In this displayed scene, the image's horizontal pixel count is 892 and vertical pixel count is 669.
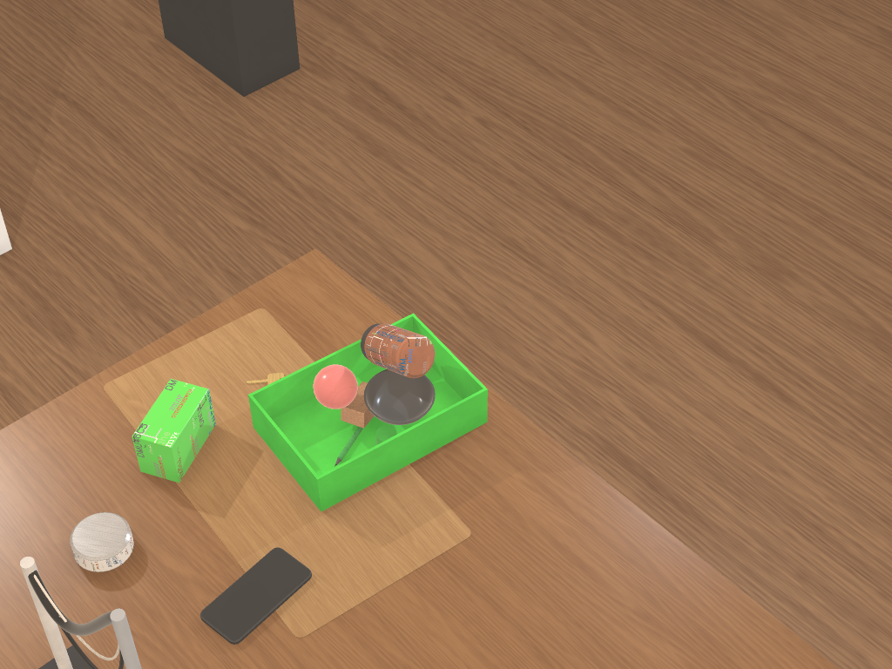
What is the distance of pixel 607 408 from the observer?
3155 mm

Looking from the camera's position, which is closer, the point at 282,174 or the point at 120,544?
the point at 120,544

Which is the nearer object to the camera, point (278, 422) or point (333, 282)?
point (278, 422)

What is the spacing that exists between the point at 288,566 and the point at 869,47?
8.833 feet

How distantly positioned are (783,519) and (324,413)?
43.99 inches

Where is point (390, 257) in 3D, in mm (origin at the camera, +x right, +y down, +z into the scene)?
(-132, -183, 3500)

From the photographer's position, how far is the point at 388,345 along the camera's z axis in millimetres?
2194

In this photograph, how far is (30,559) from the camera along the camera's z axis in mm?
1779

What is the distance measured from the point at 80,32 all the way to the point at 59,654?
104.51 inches

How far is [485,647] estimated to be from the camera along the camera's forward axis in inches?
78.22

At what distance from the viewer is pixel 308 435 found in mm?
2248

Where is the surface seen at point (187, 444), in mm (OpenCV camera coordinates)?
(-384, 164, 2185)

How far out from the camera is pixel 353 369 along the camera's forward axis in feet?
7.605

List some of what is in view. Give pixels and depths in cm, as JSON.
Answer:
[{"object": "phone", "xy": [255, 595], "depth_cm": 203.9}, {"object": "can", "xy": [102, 542], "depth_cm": 207.4}]

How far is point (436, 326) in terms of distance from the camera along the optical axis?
10.946 feet

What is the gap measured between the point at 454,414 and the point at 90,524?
1.809 ft

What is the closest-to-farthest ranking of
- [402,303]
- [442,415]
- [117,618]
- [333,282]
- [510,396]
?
[117,618] < [442,415] < [333,282] < [510,396] < [402,303]

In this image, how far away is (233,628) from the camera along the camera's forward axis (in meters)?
2.002
